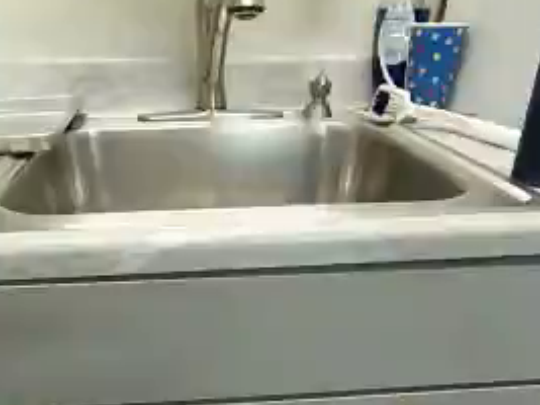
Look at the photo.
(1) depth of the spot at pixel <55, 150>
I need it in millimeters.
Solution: Roughly 723 mm from the viewpoint.
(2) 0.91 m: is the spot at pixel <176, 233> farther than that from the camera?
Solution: no
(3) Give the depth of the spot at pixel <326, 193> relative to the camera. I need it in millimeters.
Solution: That's 920 mm.
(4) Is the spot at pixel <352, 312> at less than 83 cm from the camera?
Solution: yes
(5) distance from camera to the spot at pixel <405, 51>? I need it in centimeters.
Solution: Around 95 cm.
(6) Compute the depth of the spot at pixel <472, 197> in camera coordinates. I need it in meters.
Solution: The depth is 0.56 m.
